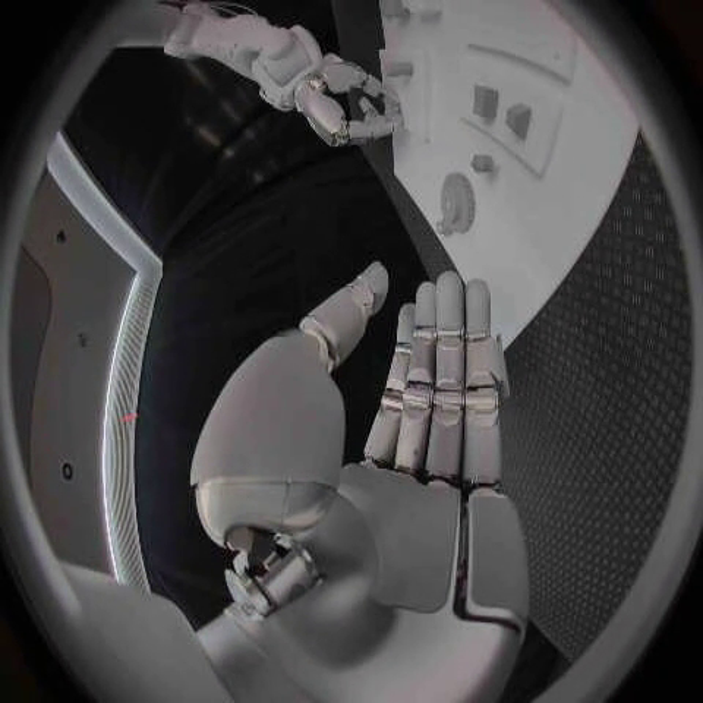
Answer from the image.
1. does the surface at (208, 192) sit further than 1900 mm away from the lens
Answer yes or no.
No
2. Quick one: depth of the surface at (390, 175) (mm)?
445 mm
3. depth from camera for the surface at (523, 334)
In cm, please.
16.3 cm
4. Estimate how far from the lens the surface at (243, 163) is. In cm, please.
98.8 cm
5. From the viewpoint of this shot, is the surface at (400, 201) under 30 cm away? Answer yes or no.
No
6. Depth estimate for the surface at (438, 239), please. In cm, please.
31.2 cm
